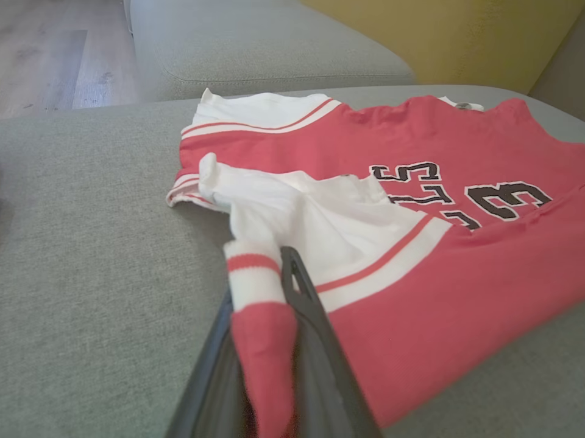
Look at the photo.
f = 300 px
Please report the distance between the lens and the surface at <513, 67>. Use centimetres. Leave out the unit.
Answer: 68.5
Is the distance from the camera to the surface at <55, 43> greater than the distance to the surface at <134, 132>? Return a boolean.
Answer: True
Identify the one closer to the camera: the surface at <514, 28> or the surface at <449, 417>.
Answer: surface at <449, 417>
From the camera, how far is the surface at <294, 83> (centimetres)? Leave out the unit.
Answer: 54.2
What is the depth value of the surface at <342, 247> (centimetres)? Leave out the unit.
Answer: 15.1
